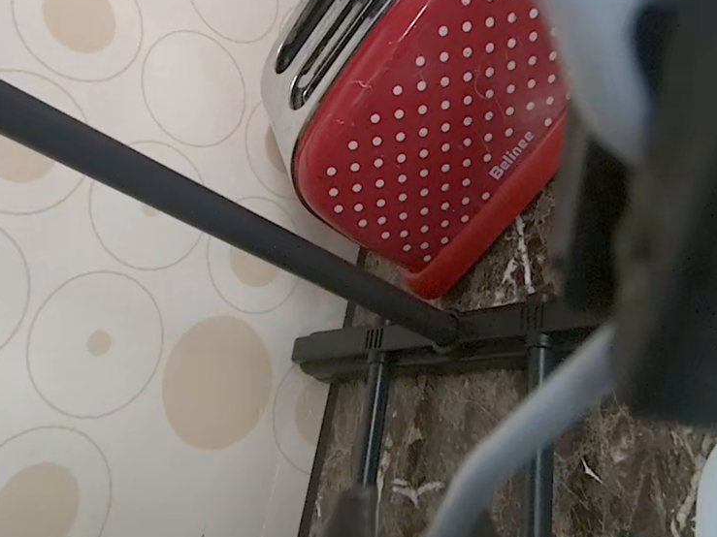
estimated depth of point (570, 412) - 6.7 cm.
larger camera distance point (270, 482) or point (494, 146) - Point (270, 482).
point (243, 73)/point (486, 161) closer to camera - Point (486, 161).
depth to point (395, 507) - 54.0 cm.
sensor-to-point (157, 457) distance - 57.7 cm.
